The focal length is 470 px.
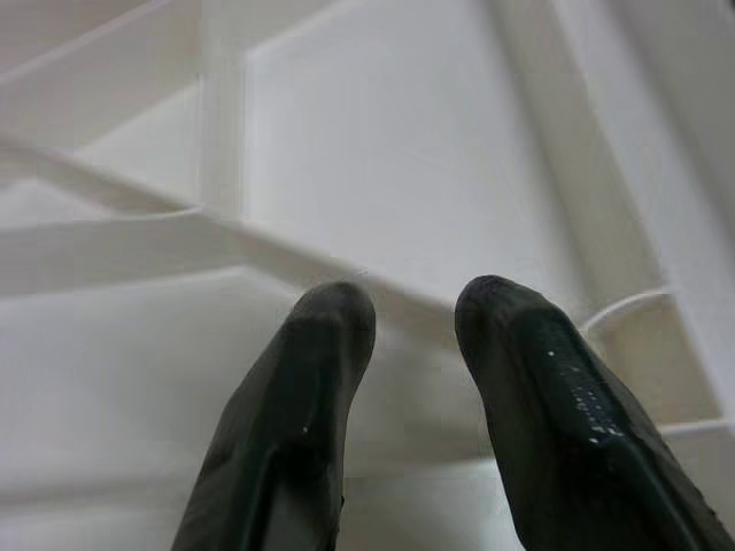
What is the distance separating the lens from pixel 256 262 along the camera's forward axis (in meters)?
0.132

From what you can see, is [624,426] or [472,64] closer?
[624,426]

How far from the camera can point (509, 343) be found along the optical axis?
0.071 meters

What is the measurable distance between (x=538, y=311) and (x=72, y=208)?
14.7cm

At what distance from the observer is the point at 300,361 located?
0.067 metres

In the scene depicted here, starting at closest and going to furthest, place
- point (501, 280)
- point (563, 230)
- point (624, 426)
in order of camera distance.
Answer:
point (624, 426) < point (501, 280) < point (563, 230)

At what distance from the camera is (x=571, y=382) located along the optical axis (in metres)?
0.061

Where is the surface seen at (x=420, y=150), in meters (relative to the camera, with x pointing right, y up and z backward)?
(0.015, 0.040, -0.149)

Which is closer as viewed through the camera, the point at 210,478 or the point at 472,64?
the point at 210,478

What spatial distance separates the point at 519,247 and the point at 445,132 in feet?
0.158

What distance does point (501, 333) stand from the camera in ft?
0.244

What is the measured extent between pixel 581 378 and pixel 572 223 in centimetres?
7.8

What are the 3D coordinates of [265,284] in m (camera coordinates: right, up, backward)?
(-0.030, -0.002, -0.130)

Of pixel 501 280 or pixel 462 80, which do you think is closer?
pixel 501 280

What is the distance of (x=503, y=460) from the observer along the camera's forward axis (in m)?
0.077

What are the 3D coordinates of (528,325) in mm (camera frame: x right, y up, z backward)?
(23, -8, -70)

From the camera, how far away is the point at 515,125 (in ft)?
0.485

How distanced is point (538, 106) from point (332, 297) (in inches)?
4.04

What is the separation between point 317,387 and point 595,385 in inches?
1.45

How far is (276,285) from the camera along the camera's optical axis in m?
0.129

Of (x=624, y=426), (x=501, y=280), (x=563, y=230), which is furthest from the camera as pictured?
(x=563, y=230)

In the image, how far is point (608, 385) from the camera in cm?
6.1
